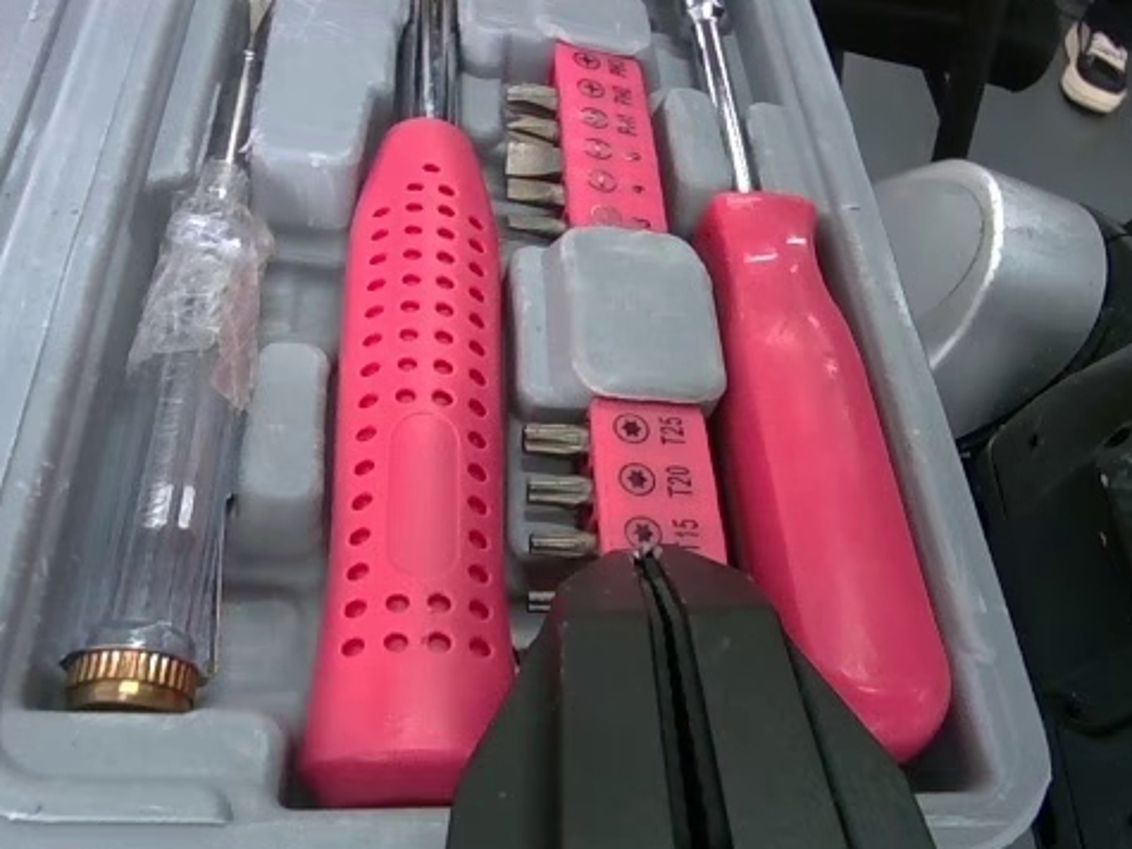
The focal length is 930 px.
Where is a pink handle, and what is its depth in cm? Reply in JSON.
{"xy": [816, 502], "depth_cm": 11.6}
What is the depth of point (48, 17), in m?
0.132
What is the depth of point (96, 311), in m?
0.113
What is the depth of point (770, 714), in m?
0.065
